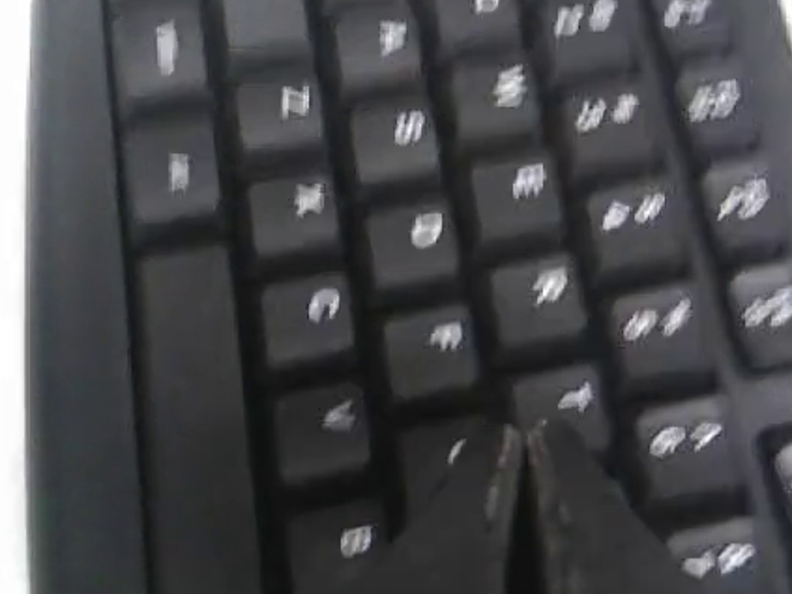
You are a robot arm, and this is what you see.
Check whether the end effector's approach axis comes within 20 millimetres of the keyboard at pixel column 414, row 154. no
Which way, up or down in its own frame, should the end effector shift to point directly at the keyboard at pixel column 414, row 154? up
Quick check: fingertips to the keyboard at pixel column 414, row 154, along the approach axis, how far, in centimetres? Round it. 5 centimetres
